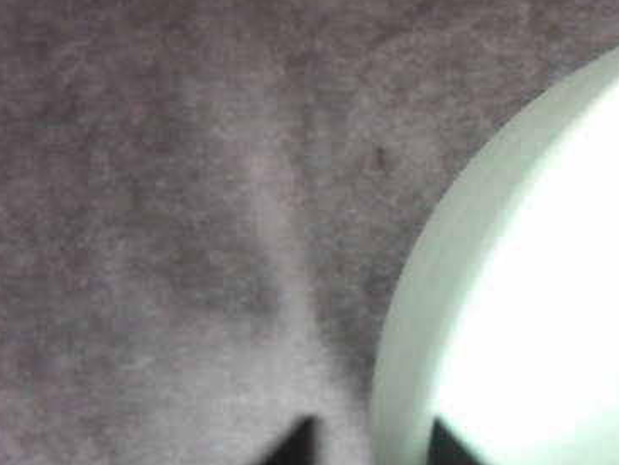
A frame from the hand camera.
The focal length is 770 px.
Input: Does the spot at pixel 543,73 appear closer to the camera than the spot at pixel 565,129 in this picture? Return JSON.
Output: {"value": false}
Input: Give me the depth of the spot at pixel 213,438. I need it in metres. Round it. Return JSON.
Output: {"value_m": 0.15}
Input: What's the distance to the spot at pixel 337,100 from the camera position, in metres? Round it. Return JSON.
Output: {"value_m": 0.14}
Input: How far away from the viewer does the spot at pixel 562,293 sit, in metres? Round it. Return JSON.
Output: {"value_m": 0.14}
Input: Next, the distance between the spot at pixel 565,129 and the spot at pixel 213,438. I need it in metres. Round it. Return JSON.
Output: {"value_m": 0.09}
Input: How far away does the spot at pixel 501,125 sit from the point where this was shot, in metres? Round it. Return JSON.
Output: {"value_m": 0.15}
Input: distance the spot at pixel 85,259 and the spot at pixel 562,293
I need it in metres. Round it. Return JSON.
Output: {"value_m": 0.09}
